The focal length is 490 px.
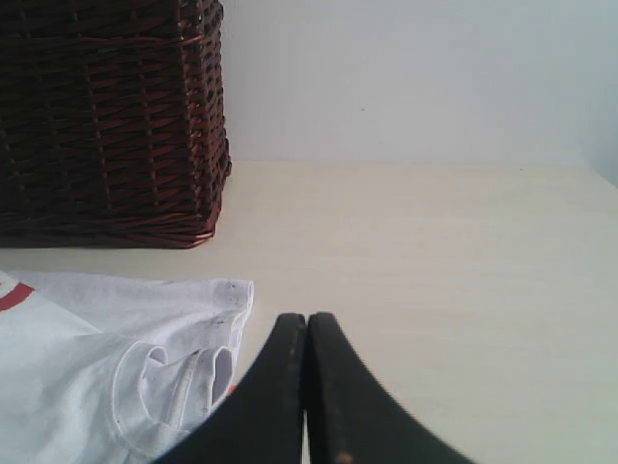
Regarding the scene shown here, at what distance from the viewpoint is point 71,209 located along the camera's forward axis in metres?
0.482

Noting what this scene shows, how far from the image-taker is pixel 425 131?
0.683 m

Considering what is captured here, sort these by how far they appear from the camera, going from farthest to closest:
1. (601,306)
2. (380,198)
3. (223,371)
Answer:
(380,198) > (601,306) > (223,371)

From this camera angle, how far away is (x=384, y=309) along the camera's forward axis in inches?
16.79

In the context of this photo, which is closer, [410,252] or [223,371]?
[223,371]

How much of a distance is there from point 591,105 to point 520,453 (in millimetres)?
524

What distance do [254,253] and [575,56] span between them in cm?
48.1

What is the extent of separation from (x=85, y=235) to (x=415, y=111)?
1.450 feet

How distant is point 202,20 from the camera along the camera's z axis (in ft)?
1.366

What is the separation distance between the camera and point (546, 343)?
39.5 cm

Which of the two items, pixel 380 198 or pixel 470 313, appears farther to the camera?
pixel 380 198

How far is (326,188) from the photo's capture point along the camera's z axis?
0.632 metres

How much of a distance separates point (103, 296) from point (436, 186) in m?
0.420

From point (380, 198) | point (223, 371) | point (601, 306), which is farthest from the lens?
point (380, 198)

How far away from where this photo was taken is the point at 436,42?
61.8cm

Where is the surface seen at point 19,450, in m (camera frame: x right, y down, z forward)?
(-0.165, 0.124, 0.286)

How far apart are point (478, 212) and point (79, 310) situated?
1.431ft

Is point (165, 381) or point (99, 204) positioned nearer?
point (165, 381)

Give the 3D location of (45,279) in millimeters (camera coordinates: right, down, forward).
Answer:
(-237, 43, 445)

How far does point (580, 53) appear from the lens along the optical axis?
62.3 centimetres

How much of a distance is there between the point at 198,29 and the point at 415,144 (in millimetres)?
381

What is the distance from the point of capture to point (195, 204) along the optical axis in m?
0.488

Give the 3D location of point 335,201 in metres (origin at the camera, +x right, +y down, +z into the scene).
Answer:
(0.032, -0.038, 0.600)
